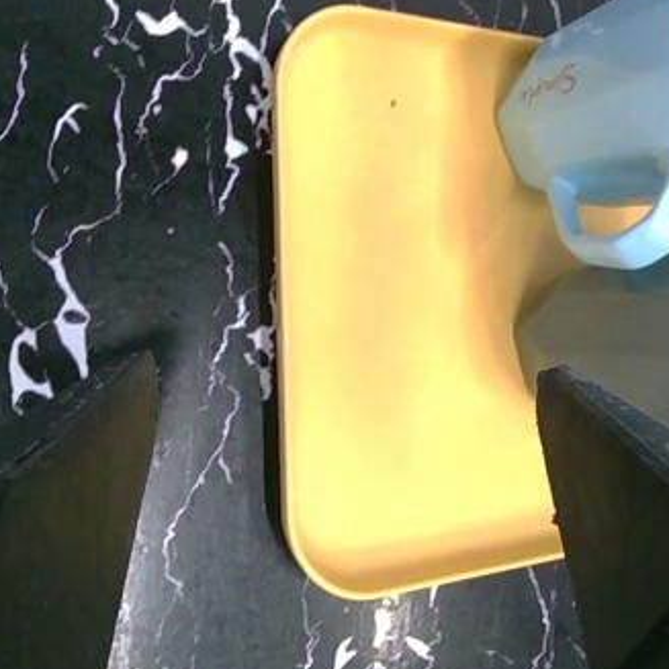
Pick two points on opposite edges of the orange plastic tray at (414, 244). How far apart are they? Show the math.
Actual size ≈ 22.1 cm
Opposite edges: (421, 19), (433, 584)
Apparent size = √((433 - 421)² + (584 - 19)²) = 565 px
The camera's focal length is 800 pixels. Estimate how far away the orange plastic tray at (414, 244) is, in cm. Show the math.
Depth = focal length · actual size / apparent size = 800 · 22.1 / 565 = 31.3 cm
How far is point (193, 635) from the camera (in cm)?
27.3
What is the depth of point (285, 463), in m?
0.278
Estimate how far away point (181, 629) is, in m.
0.271
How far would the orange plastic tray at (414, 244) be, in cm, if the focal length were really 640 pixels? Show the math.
Depth = focal length · actual size / apparent size = 640 · 22.1 / 565 = 25.0 cm
